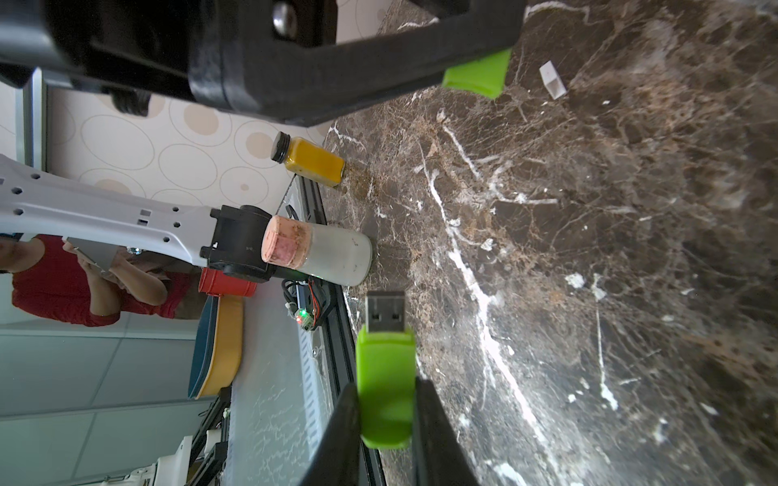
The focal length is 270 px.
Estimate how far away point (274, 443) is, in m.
0.413
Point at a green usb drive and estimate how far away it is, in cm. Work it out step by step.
Location: (385, 361)
Endpoints: (386, 291), (386, 448)
Span in pixels = 448 - 291 = 157 px
Actual span ≈ 4.9 cm
Distance from the camera = focal length · actual span / span in pixels = 270 · 4.9 / 157 = 8.4 cm
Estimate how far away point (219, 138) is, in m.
0.562
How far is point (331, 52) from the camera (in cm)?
7.0
